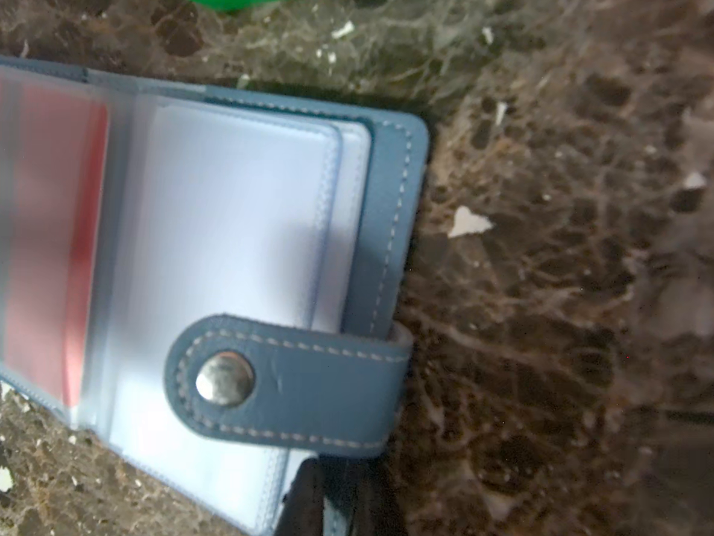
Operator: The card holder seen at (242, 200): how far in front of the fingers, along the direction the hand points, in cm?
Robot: 3.3 centimeters along the approach axis.
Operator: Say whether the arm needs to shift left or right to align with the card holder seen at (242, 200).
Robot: Left, judging by the image.
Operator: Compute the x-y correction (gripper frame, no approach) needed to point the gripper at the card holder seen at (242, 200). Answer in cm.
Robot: It's 2.4 centimeters to the left and 5.1 centimeters up.
